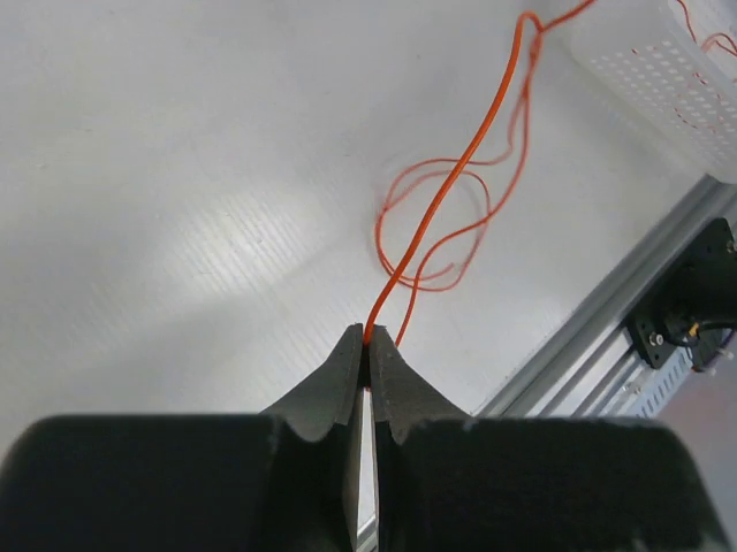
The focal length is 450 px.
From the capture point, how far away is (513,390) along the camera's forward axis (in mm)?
380

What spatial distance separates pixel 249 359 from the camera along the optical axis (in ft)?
0.923

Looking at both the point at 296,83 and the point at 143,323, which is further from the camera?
the point at 296,83

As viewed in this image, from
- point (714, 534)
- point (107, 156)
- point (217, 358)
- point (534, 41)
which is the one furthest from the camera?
point (534, 41)

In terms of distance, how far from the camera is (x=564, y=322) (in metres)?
0.407

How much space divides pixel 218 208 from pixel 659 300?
0.436m

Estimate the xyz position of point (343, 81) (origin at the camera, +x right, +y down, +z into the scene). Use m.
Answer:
(-0.018, -0.137, 0.304)

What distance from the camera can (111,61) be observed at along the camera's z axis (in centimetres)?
24.4

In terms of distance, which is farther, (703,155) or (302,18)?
(703,155)

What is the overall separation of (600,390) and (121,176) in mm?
435

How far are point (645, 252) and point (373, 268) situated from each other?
31.3 centimetres

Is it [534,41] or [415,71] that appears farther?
[534,41]

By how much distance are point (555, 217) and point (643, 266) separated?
0.441 ft

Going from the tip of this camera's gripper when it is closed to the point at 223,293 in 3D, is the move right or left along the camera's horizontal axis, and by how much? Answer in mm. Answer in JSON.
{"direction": "left", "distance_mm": 87}

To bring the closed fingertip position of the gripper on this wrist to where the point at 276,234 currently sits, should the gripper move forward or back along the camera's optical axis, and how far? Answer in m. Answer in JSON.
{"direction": "forward", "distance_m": 0.137}

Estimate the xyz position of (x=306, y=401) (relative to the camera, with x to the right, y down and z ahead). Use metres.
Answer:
(-0.012, 0.022, 0.085)

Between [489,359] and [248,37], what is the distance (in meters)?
0.289

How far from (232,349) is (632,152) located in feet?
1.379

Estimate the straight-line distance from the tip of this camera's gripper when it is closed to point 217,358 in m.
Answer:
0.156

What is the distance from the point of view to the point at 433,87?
0.336 meters

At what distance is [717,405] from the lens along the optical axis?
531 millimetres

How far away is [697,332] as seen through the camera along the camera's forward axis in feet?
1.556

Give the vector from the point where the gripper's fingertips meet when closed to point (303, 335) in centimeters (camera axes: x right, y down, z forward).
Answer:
(-4.2, 1.7, 14.7)

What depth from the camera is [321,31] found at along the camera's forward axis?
0.974 ft

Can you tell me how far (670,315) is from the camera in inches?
18.10

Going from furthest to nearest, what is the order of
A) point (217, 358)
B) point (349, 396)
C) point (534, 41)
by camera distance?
1. point (534, 41)
2. point (217, 358)
3. point (349, 396)

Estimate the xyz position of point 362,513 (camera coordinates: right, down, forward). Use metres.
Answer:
(-0.002, 0.050, 0.097)
